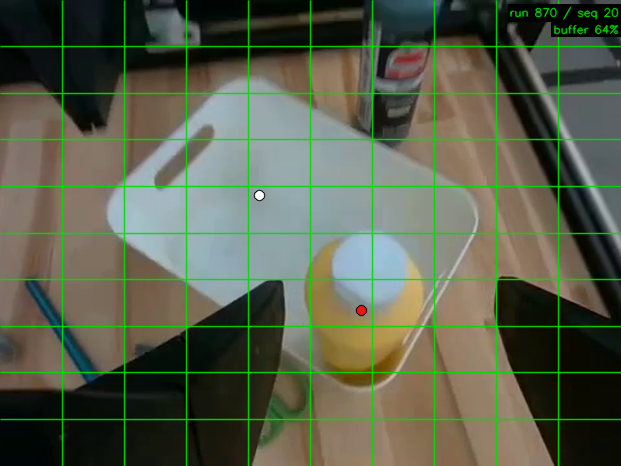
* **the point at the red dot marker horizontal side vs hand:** left
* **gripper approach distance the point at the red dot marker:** 0.04 m
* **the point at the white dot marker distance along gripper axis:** 0.24 m
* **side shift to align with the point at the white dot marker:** left 0.09 m
